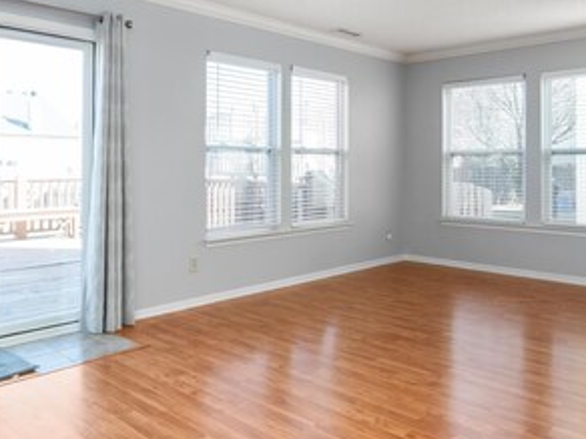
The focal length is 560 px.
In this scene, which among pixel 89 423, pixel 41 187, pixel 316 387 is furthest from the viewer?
pixel 41 187

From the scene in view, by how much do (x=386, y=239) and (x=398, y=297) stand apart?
1873 mm

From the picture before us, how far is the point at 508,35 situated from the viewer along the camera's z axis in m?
6.17

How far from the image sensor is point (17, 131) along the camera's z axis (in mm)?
3810

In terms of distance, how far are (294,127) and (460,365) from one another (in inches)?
121

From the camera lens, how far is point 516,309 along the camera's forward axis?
520 cm

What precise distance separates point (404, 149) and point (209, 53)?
11.3 feet

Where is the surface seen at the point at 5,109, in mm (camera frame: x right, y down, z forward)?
(-2040, -783, 3713)

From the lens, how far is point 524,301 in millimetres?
5493

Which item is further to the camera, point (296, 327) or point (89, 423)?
point (296, 327)

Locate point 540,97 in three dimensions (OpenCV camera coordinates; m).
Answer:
(2.71, -1.38, 6.28)

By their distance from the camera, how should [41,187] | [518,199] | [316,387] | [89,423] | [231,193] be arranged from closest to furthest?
[89,423] → [316,387] → [41,187] → [231,193] → [518,199]

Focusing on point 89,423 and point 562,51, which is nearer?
point 89,423

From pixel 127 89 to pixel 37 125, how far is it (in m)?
0.74

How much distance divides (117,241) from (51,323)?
30.2 inches

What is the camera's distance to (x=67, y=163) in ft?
13.6

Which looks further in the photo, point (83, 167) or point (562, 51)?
point (562, 51)

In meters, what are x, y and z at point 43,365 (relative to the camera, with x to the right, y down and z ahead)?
(-1.59, 0.91, 3.53)

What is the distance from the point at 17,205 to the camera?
153 inches

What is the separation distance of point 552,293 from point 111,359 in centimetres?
431

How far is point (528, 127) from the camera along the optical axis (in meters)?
6.42

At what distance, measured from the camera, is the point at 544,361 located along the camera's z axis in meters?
3.91

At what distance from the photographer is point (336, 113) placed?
21.4 ft
